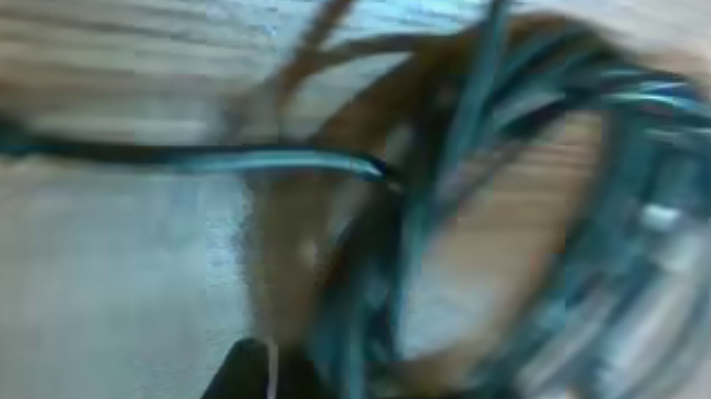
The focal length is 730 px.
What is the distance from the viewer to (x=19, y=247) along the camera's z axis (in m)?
0.095

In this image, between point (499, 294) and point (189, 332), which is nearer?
point (189, 332)

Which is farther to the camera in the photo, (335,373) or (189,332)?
(335,373)

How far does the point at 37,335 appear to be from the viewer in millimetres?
106

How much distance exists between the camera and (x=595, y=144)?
0.582 feet

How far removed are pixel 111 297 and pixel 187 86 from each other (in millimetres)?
36

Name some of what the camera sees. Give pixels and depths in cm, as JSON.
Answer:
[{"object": "coil", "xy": [613, 279], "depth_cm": 23.0}]

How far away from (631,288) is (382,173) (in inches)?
5.62

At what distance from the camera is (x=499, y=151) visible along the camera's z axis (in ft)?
0.498

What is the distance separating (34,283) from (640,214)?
16.9 cm

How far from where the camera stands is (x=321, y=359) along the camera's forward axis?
151 millimetres

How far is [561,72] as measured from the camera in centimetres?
14.8

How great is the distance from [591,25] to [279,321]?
8.5cm

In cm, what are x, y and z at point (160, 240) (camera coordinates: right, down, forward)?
(-3.0, 0.6, 11.0)

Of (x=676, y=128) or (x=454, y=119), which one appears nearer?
(x=454, y=119)

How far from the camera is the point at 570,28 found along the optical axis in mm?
145

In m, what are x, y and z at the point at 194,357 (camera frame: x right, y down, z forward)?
(-0.029, 0.028, 0.131)

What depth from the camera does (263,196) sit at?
11.8 centimetres
